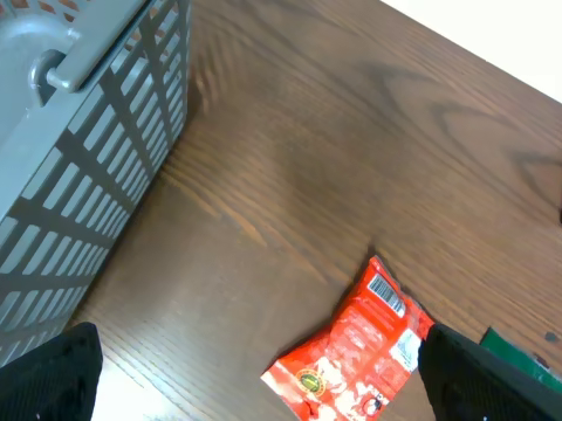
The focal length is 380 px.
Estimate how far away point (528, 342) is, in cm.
40.7
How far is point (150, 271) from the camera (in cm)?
39.5
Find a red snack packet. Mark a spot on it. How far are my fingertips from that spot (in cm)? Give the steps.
Where the fingertips would meet: at (253, 345), depth: about 9.5 cm
Red snack packet: at (337, 379), depth: about 35.5 cm
Forward = object depth - fingertip depth = 35.5 - 9.5 = 26.0 cm
Right of the fingertips: about 7.6 cm
Down from the fingertips: about 12.4 cm
Distance = sqrt(forward^2 + right^2 + down^2) = sqrt(26.0^2 + 7.6^2 + 12.4^2) = 29.8 cm
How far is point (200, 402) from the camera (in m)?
0.371
